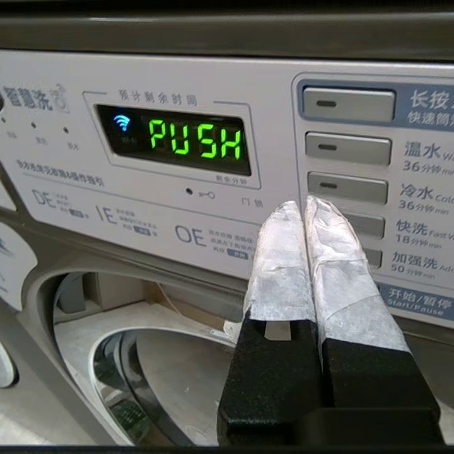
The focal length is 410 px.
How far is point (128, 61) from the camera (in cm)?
15.5
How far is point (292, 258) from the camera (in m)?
0.105
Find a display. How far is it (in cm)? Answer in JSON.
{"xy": [176, 137], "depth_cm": 17.6}
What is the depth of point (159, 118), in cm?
17.3
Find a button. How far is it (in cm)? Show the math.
Location: (330, 103)
Endpoints: (303, 102), (393, 106)
Span in pixels = sqrt((393 - 303)**2 + (106 - 102)**2) = 90 px
True span ~ 2.9 cm
Depth = focal length * true span / span in pixels = 410 * 2.9 / 90 = 13.2 cm
